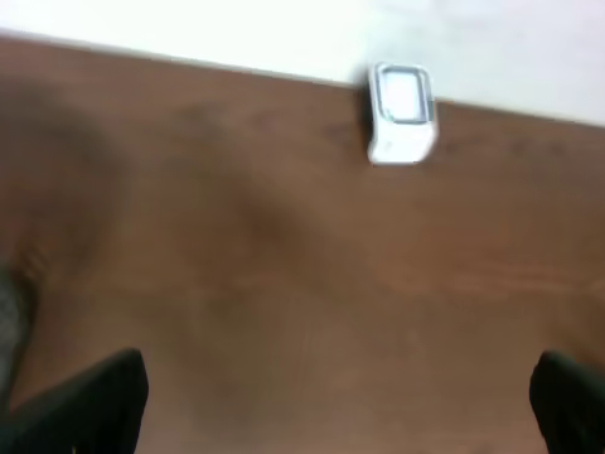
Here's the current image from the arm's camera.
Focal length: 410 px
What is the true 3D distance from the point at (105, 327) to the point at (503, 52)?
=> 64.5 centimetres
what's the real distance the point at (129, 231) to the point at (359, 372)
=> 30.6 centimetres
camera to the point at (277, 357) distance pls
=> 44.9 centimetres
